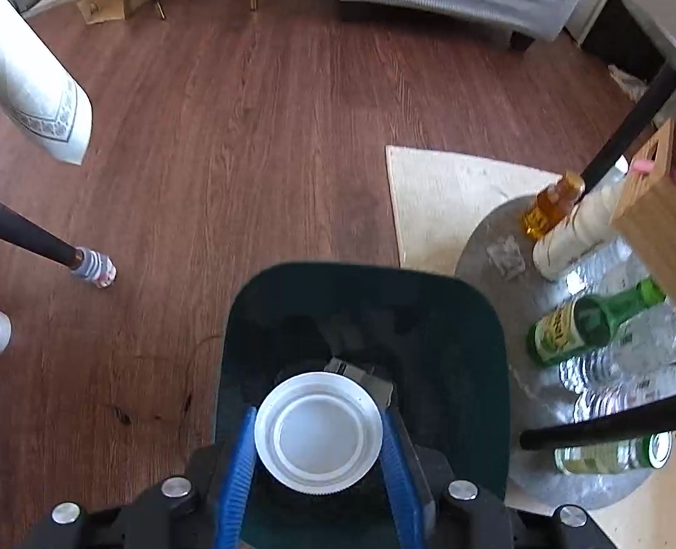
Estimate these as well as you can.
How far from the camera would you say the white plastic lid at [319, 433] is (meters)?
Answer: 0.118 m
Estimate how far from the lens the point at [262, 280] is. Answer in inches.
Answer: 11.5 in
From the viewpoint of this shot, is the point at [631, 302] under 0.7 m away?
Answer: Yes
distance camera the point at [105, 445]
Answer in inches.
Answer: 18.1 in
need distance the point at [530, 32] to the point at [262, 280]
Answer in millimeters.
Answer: 1140 mm
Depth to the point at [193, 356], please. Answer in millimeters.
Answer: 534 mm
